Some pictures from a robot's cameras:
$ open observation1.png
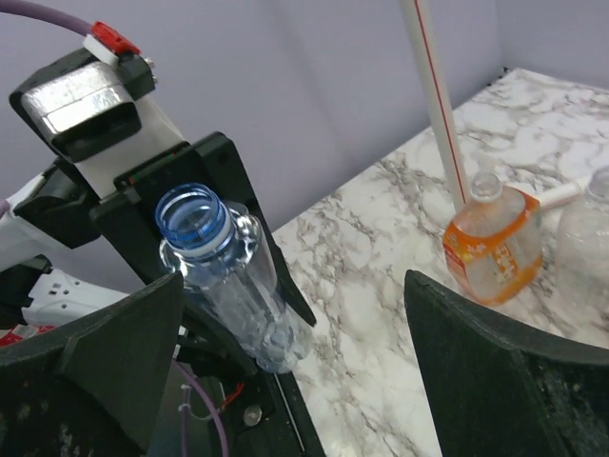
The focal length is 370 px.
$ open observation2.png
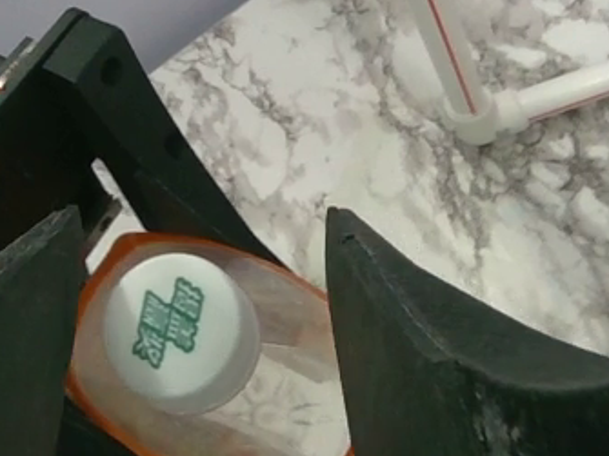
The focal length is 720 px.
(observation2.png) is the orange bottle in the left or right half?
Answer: left
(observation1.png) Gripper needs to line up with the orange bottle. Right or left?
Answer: right
